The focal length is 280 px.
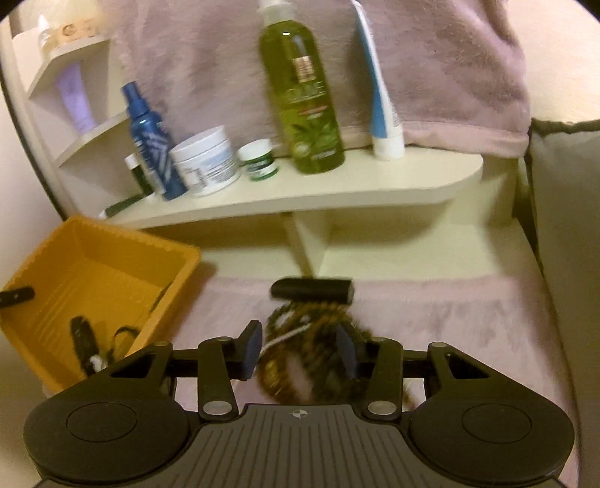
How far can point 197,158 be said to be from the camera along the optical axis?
277 millimetres

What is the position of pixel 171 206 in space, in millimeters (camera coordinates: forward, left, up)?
(323, 156, 63)

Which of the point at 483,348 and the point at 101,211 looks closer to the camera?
the point at 483,348

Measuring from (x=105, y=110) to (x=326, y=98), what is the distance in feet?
1.211

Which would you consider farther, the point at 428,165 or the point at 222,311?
the point at 222,311

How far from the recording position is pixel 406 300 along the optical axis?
25.1 centimetres

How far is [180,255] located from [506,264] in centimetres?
37.4

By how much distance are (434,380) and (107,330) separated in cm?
38.1

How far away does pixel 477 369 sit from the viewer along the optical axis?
2.59 inches

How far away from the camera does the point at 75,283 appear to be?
0.357m

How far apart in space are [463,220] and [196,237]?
415 mm

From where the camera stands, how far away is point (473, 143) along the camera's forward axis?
0.219m

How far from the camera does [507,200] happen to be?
0.269 metres

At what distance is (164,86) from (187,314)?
289mm

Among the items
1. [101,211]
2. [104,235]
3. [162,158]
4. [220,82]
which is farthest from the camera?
[101,211]

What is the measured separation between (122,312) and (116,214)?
17.6 centimetres

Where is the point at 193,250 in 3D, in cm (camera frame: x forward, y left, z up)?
(31.6, 12.1, 0.7)

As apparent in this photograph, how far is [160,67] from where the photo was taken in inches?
10.34

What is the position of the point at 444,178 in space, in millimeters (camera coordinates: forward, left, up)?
(199, -118, 62)

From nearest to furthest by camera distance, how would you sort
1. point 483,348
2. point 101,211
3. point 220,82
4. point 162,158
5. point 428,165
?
point 483,348 < point 428,165 < point 220,82 < point 162,158 < point 101,211

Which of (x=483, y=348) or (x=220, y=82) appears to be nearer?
(x=483, y=348)

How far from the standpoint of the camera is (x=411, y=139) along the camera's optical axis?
0.817ft

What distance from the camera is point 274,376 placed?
22.3cm
